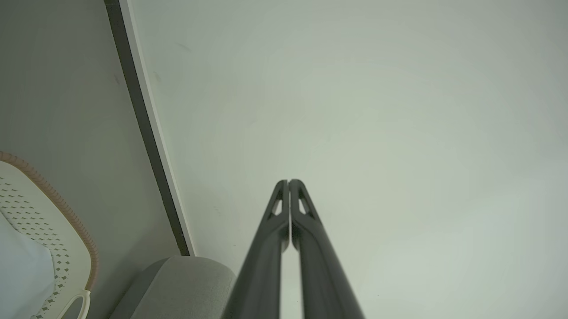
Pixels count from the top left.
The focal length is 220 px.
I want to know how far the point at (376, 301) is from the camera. About 1061 mm from the camera.
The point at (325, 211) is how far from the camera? It's roughly 816 mm from the lens.
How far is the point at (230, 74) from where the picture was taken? That's 608 mm.
